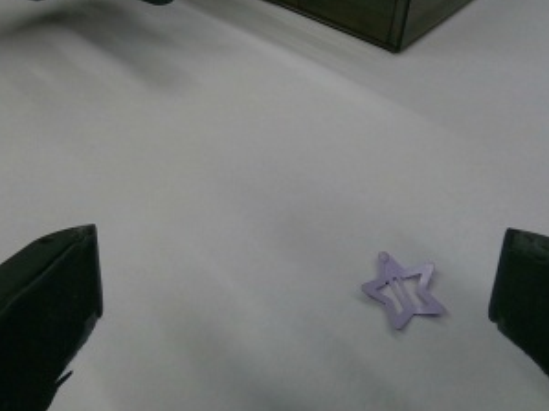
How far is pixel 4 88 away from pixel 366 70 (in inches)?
8.87

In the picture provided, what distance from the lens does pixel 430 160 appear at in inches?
7.33

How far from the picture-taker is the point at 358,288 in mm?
150

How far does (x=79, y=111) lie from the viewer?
0.226 m

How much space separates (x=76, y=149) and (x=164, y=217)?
73 mm

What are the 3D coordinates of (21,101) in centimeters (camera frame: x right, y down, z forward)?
(-15.5, -6.3, 23.5)

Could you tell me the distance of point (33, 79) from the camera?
24.9 cm

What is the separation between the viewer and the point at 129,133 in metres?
0.211

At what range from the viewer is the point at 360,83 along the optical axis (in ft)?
0.735

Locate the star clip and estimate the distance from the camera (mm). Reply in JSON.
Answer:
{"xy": [403, 294], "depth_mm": 147}

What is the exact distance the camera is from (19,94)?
240 mm

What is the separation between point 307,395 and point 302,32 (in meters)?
0.218

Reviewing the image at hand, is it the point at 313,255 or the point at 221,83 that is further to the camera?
the point at 221,83

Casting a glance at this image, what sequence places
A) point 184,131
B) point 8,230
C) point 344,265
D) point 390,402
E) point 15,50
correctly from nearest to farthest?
point 390,402, point 344,265, point 8,230, point 184,131, point 15,50

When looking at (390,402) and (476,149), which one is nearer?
(390,402)

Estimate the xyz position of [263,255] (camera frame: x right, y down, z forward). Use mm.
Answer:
(-5, 20, 161)

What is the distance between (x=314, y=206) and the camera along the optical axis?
0.174 meters

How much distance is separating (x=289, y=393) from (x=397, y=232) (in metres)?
0.076
